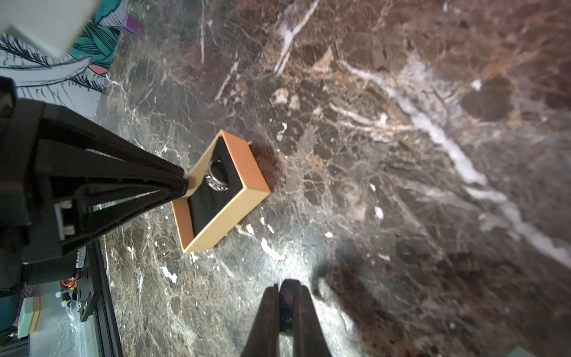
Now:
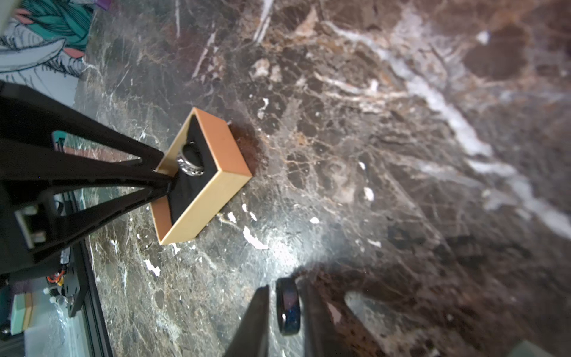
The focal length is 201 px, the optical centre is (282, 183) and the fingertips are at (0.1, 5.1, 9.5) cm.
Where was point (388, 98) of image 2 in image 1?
[396, 130]
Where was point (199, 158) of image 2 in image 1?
[224, 175]
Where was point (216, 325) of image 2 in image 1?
[232, 331]
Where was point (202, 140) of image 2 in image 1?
[228, 159]
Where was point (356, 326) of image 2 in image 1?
[367, 333]
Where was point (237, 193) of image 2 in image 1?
[256, 207]
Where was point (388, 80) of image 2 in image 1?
[395, 115]
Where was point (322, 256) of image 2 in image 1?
[336, 268]
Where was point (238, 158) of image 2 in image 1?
[259, 176]
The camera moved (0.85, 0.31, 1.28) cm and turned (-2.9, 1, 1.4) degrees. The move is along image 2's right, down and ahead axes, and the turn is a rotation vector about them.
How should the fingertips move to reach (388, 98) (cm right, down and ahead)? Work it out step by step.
Match in image 1: (396, 130)
Lens distortion: small, but non-square pixels can throw off triangulation
Depth by eye: about 8.5 cm
Right of the camera: about 4.5 cm
Down from the camera: about -3.4 cm
Offset = (right, down, depth) - fingertips = (4.5, -3.4, 8.5) - (0.1, 5.1, 9.5) = (4.4, -8.5, -1.0) cm
Would the fingertips close on that exact spot? no
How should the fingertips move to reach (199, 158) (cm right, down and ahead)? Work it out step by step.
Match in image 1: (224, 175)
Lens distortion: small
With the camera's turn undone = (224, 175) rotated by (2.9, -1, -1.4) degrees = (220, 166)
Shift in x = 220 - 199 = 21 px
Pixels from centre = 220 - 282 = -62 px
Depth = (focal length * move right - pixels from centre * move ahead) / shift = (201 * 0.85 - (-62) * 1.28) / 21 = (170.85 - (-79.36)) / 21 = 250.21 / 21 = 11.9 cm
Right of the camera = (x - centre x) * depth / focal length = (199 - 282) * 11.9 / 201 = -4.9 cm
Down from the camera = (y - centre y) * depth / focal length = (158 - 183) * 11.9 / 201 = -1.5 cm
Offset = (right, down, depth) - fingertips = (-4.9, -1.5, 11.9) - (0.1, 5.1, 9.5) = (-5.0, -6.6, 2.4) cm
Would the fingertips close on that exact spot? no
